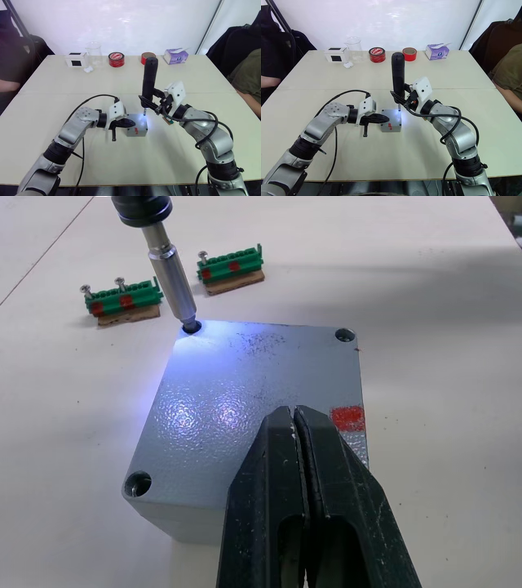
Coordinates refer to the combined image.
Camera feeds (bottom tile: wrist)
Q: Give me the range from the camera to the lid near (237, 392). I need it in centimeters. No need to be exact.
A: ~12 centimeters
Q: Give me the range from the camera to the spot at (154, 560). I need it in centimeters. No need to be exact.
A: ~14 centimeters
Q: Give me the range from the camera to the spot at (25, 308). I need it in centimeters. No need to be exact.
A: ~24 centimeters
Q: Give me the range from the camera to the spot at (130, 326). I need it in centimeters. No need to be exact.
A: ~22 centimeters
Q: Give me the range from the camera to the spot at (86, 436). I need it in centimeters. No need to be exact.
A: ~17 centimeters
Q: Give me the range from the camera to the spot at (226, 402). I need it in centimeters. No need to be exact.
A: ~11 centimeters
